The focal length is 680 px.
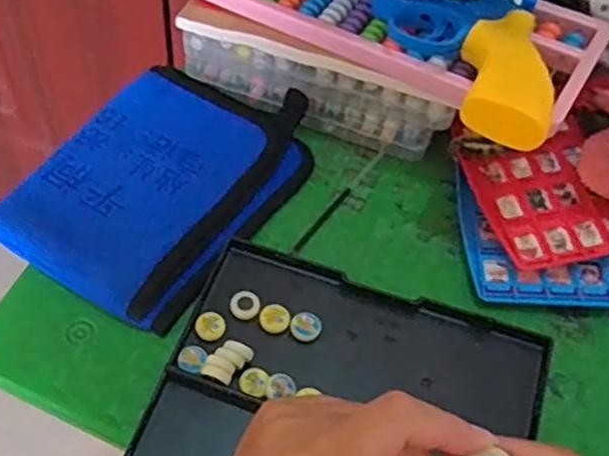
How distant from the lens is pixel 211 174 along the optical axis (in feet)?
1.544

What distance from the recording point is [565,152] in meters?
0.501

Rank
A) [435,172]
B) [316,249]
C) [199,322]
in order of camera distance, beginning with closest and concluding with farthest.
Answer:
[199,322], [316,249], [435,172]

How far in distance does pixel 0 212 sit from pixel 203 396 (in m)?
0.192

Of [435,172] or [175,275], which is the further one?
[435,172]

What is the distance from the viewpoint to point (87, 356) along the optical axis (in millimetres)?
397

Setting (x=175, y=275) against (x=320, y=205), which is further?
(x=320, y=205)

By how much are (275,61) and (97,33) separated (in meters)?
0.442

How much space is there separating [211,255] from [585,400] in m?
0.233

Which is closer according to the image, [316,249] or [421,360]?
[421,360]

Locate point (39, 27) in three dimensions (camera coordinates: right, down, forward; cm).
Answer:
(-35.5, -26.9, 89.7)

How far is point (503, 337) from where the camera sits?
1.368 feet

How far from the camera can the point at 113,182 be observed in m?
0.463

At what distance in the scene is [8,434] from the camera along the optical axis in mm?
927

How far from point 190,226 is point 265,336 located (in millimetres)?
91

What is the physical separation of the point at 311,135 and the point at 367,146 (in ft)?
0.138

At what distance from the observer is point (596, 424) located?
403 mm

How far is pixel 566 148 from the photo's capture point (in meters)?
0.502

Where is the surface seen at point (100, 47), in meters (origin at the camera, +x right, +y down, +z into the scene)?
(-0.262, -0.231, 0.867)

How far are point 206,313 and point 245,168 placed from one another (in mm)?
119

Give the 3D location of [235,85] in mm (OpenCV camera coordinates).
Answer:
(-55, -109, 537)

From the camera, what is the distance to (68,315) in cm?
40.9

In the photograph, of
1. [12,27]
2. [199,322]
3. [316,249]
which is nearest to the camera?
[199,322]
